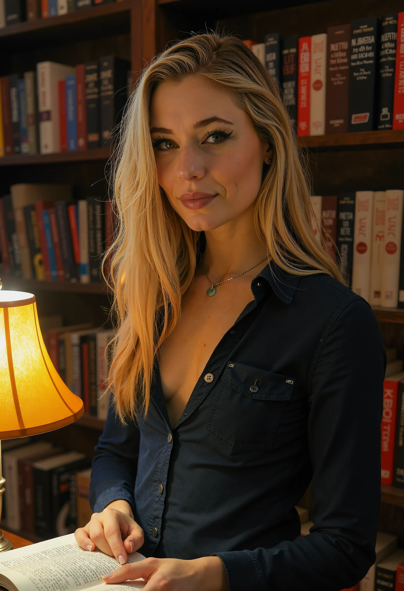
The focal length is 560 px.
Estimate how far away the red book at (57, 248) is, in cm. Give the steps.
Endpoints: (51, 206), (61, 281)
Actual size ≈ 26.6 cm
Apparent size = √((61 − 51)² + (281 − 206)²) = 76 px
Depth = focal length × actual size ÷ apparent size = 560 × 26.6 ÷ 76 = 196.0 cm
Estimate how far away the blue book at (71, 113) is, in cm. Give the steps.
Endpoints: (70, 75), (72, 151)
Actual size ≈ 25.7 cm
Apparent size = √((72 − 70)² + (151 − 75)²) = 76 px
Depth = focal length × actual size ÷ apparent size = 560 × 25.7 ÷ 76 = 189.4 cm
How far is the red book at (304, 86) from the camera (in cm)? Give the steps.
Endpoints: (304, 37), (303, 136)
Actual size ≈ 25.8 cm
Apparent size = √((304 − 303)² + (136 − 37)²) = 99 px
Depth = focal length × actual size ÷ apparent size = 560 × 25.8 ÷ 99 = 145.9 cm
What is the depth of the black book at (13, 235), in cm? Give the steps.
Endpoints: (6, 194), (16, 274)
Actual size ≈ 30.3 cm
Apparent size = √((16 − 6)² + (274 − 194)²) = 81 px
Depth = focal length × actual size ÷ apparent size = 560 × 30.3 ÷ 81 = 209.5 cm
